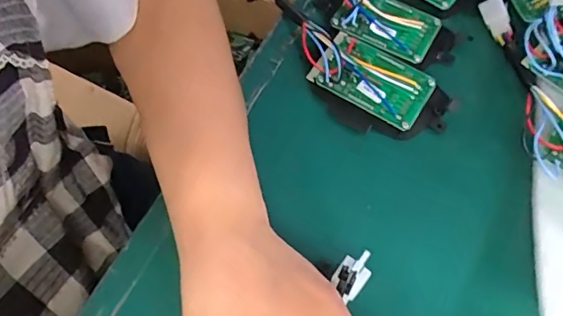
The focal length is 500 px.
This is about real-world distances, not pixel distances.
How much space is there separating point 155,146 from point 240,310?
0.386 ft

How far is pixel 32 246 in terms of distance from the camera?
0.379 meters

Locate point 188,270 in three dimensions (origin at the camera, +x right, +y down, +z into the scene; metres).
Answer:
(-0.050, 0.061, 0.267)

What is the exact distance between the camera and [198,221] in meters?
0.265

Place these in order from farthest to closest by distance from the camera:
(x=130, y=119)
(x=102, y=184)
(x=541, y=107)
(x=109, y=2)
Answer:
(x=130, y=119) > (x=102, y=184) > (x=541, y=107) > (x=109, y=2)

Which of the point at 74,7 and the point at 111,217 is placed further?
the point at 111,217

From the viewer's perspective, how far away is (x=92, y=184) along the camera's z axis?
432mm

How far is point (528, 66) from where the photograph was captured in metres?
0.363

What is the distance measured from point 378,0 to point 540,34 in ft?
0.409

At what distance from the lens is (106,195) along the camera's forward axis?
44.3cm

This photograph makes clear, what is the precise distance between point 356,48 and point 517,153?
13.7 centimetres

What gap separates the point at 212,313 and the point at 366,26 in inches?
9.83

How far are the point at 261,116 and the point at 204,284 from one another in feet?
0.548

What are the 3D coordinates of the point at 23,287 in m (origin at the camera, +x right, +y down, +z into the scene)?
(-0.195, 0.098, 0.375)

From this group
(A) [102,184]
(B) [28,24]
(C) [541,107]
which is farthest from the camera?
(A) [102,184]

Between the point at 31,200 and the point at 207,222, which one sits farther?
the point at 31,200

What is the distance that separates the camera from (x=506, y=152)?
33.9 centimetres

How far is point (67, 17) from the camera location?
12.46 inches

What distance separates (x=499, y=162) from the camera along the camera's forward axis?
33.6cm

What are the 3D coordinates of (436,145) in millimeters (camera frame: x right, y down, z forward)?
(109, -9, 348)

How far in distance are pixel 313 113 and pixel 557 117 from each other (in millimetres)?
168

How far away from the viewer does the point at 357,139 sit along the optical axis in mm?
360

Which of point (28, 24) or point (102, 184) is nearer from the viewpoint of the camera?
point (28, 24)
